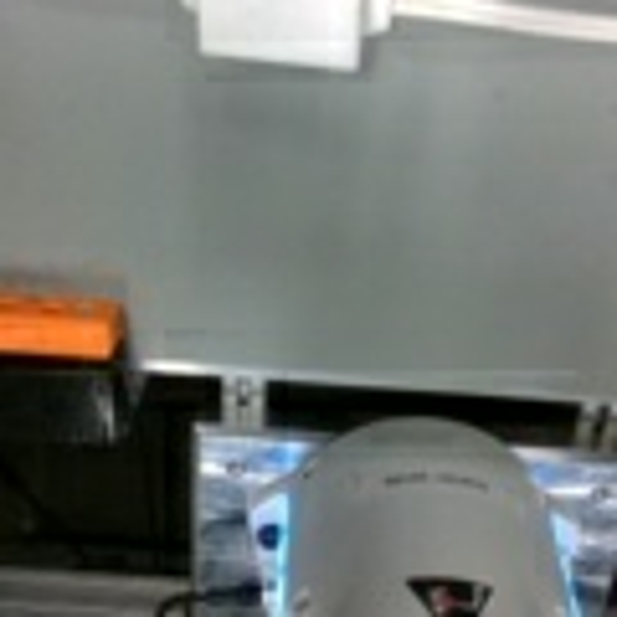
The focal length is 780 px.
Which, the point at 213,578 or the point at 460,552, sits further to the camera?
the point at 213,578

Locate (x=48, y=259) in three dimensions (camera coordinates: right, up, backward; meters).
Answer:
(-0.097, 0.025, -0.268)

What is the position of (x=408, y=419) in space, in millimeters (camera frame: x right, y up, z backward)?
(41, -47, -424)

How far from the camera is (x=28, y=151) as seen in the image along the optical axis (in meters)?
0.251

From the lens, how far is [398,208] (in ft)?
0.840

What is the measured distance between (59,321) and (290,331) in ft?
0.257

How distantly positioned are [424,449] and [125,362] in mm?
177

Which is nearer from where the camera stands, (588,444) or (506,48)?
(506,48)

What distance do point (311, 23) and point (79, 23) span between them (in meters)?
0.075

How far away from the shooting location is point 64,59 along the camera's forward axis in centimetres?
23.8

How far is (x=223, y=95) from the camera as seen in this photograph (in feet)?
0.790

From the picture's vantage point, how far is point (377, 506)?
380 millimetres

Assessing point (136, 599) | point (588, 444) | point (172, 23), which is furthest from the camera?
point (136, 599)

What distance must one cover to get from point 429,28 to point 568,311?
0.348 ft

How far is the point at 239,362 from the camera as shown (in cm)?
28.5

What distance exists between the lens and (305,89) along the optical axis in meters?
0.239

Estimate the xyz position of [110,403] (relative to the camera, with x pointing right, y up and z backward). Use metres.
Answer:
(-0.080, -0.025, -0.279)

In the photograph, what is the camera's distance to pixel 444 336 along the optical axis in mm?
278

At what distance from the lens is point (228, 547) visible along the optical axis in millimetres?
463

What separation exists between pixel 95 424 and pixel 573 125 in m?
0.191

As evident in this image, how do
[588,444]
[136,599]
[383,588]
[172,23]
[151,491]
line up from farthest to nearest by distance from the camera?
[151,491] > [136,599] > [588,444] > [383,588] > [172,23]

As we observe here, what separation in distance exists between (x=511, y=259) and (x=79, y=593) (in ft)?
1.485

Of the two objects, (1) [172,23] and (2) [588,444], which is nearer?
(1) [172,23]
